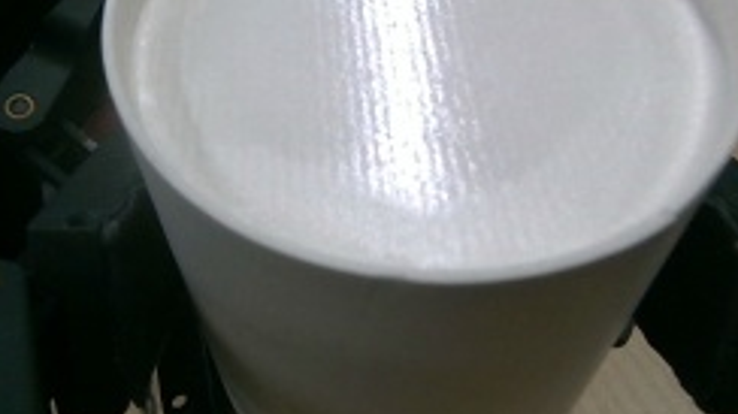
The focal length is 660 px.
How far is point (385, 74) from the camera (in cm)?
6.6
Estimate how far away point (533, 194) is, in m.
0.059
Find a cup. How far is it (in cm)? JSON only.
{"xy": [434, 46], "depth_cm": 6.7}
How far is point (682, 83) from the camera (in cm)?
6.4
